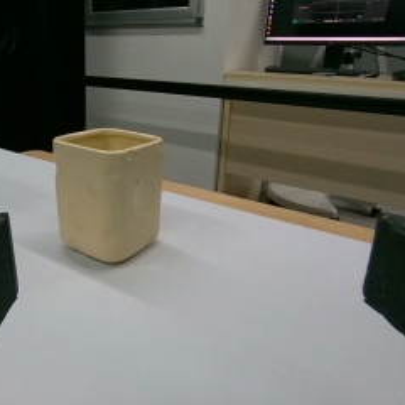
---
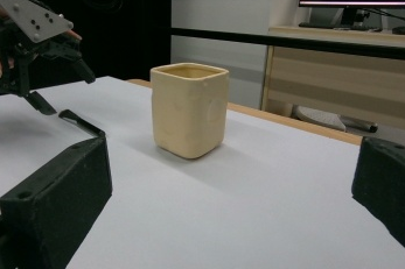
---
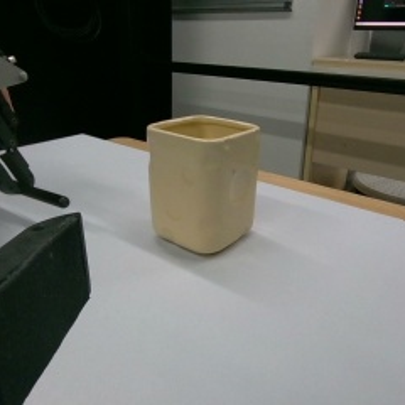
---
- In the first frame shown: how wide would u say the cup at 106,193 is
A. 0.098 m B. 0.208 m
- A. 0.098 m
